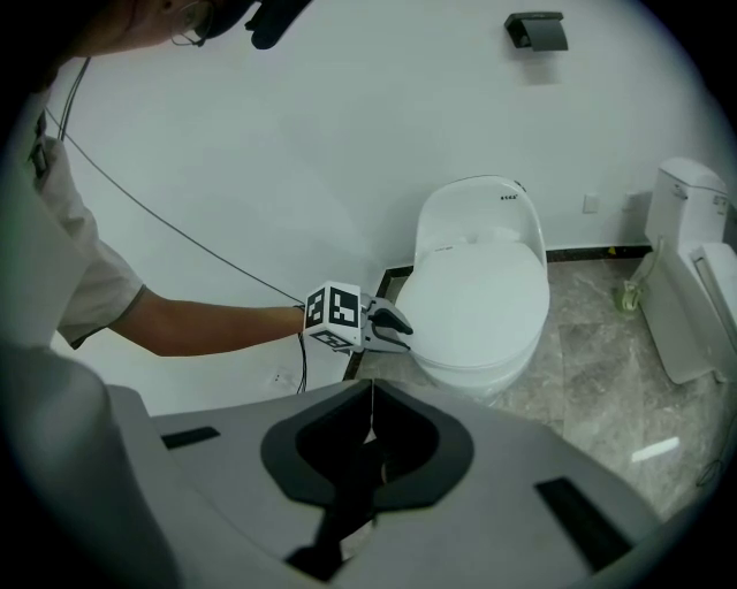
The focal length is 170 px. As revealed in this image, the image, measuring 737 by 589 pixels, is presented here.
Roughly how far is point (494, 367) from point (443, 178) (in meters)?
0.761

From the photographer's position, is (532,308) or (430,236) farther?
(430,236)

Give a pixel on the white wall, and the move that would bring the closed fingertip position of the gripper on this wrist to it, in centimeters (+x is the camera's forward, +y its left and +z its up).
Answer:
(288, 139), offset (56.3, 41.9, 85.0)

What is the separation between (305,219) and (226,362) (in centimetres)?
69.6

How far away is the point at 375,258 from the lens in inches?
47.86

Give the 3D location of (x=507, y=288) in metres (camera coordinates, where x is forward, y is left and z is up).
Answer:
(0.378, -0.346, 0.016)

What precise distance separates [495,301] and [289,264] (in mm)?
753

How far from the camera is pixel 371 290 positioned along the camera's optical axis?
1.155 meters

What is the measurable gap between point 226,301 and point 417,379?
0.861m

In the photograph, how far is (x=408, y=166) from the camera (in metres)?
0.674

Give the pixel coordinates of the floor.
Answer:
[576, 397]

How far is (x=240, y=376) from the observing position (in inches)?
20.14

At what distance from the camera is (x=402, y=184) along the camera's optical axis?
0.755 metres

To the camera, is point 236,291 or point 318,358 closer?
point 236,291

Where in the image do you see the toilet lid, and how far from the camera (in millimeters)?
(479, 293), 412 millimeters

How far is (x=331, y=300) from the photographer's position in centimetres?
22.7

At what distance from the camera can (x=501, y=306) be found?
366 millimetres

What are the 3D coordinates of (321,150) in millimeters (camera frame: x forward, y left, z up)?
(715, 250, 731)

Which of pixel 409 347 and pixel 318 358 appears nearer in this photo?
pixel 409 347

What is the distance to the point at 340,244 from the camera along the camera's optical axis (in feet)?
3.109
